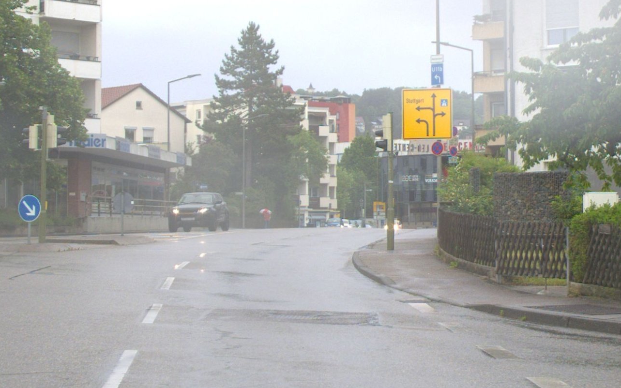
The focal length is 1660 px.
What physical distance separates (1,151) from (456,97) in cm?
2180

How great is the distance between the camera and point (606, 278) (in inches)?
852

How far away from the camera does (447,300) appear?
22.9 meters

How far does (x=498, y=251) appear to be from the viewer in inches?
1038

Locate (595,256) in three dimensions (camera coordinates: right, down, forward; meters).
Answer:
(3.75, 0.82, 21.76)

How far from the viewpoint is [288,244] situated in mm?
48706

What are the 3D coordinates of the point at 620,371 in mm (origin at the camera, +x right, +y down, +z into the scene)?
(2619, 1488, 13968)

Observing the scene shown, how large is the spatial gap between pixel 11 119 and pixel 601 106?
123 ft

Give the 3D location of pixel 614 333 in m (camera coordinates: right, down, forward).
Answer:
(3.34, 1.52, 18.15)

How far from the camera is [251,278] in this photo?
85.8 ft

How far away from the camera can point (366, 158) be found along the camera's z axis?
48.6 metres

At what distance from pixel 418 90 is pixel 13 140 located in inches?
786

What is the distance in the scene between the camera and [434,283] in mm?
24983

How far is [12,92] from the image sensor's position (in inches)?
2379

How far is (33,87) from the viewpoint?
61735 mm
